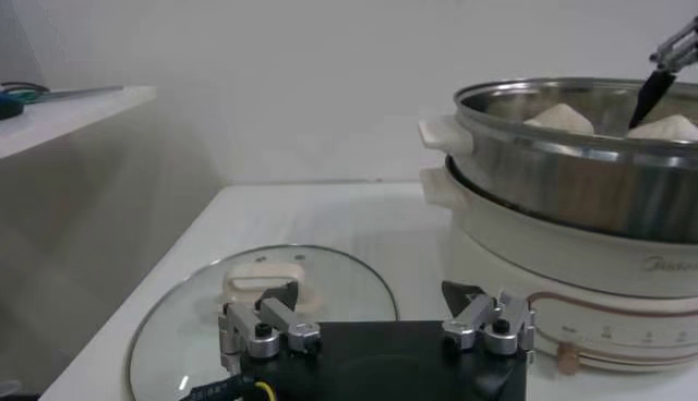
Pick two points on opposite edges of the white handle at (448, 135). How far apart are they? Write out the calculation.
Real size ≈ 4.7 cm
Opposite edges: (421, 135), (471, 135)
Apparent size = 471 - 421 = 50 px
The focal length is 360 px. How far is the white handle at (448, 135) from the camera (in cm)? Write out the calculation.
Depth = focal length * real size / apparent size = 360 * 4.7 / 50 = 33.8 cm
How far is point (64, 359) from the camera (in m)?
1.011
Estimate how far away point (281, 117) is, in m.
0.684
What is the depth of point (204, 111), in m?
0.686
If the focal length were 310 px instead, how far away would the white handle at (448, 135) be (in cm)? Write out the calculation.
Depth = focal length * real size / apparent size = 310 * 4.7 / 50 = 29.1 cm
